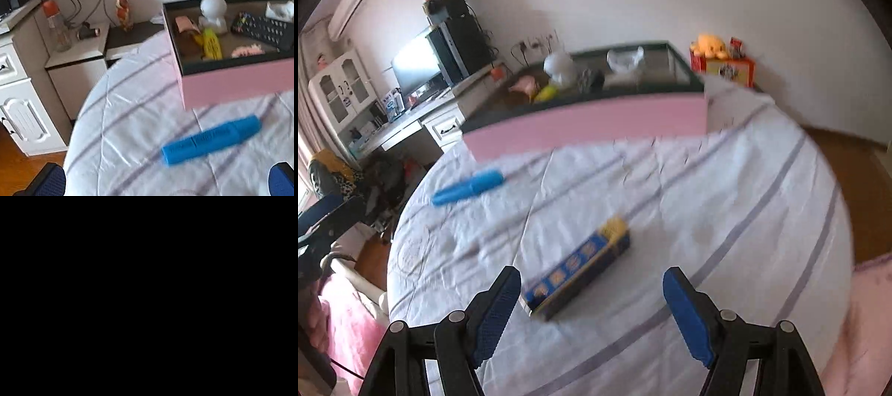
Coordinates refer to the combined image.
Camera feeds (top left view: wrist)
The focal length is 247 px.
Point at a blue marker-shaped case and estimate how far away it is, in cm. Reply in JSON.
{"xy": [212, 139], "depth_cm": 22.9}
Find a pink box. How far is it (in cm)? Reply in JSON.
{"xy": [271, 75], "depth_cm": 27.0}
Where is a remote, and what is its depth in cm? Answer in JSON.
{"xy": [265, 30], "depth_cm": 34.6}
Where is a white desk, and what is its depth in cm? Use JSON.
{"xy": [3, 70], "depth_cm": 86.7}
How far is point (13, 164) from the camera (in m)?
1.164
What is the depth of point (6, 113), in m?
1.000
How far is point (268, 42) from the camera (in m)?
0.335
